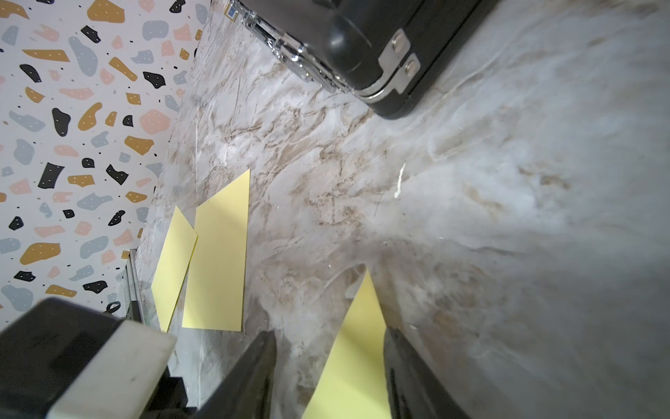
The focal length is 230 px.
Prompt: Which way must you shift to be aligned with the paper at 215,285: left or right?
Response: left

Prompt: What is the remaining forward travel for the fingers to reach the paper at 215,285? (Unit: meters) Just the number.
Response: 0.125

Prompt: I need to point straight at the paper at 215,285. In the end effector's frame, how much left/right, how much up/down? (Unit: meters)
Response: left by 0.124 and down by 0.092

